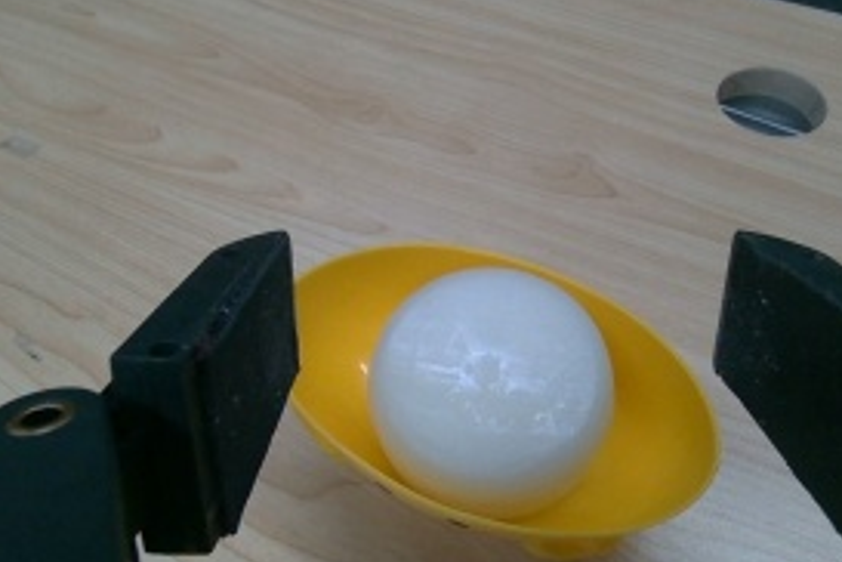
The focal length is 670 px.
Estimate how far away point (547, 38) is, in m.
0.362
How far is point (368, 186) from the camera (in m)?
0.303
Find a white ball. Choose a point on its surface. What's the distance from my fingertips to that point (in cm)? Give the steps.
Where the fingertips would meet: at (505, 292), depth ≈ 11.2 cm
White ball: at (491, 369), depth ≈ 17.1 cm
Forward = object depth − fingertip depth = 17.1 − 11.2 = 5.9 cm
Right of the fingertips ≈ 0.1 cm
Down from the fingertips ≈ 2.3 cm
Total distance = √(forward² + right² + down²) = √(5.9² + 0.1² + 2.3²) = 6.3 cm
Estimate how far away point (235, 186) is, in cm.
30.8
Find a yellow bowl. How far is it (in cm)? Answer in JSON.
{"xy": [652, 470], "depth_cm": 17.6}
